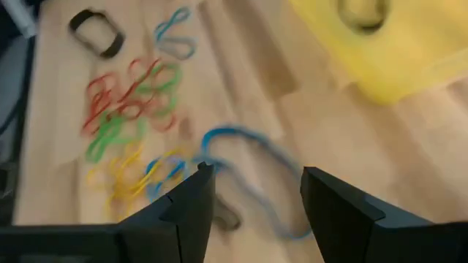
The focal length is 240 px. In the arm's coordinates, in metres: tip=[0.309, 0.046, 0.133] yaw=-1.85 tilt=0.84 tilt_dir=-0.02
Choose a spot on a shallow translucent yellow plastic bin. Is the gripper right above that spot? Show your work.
Shallow translucent yellow plastic bin: at (404, 59)
Going straight down, the gripper lands at: (290, 211)
Gap right in the picture ≈ 0.144 m
Gap up in the picture ≈ 0.163 m
Picture right, in the arm's axes = (cos(yaw), sin(yaw)) = (cos(-1.85), sin(-1.85)) = (-0.276, -0.961)
Picture up, in the arm's axes = (-sin(yaw), cos(yaw)) = (0.961, -0.276)
Move = gap right * picture right + gap up * picture up = 0.144 * (-0.276, -0.961) + 0.163 * (0.961, -0.276) = (0.117, -0.183) m
Goal = tip + move = (0.309, 0.046) + (0.117, -0.183) = (0.426, -0.137) m
Length of the move = sqrt(0.117^2 + (-0.183)^2) = 0.217 m
Lined up (within 0.02 m)? 0.217 >= 0.02, so no
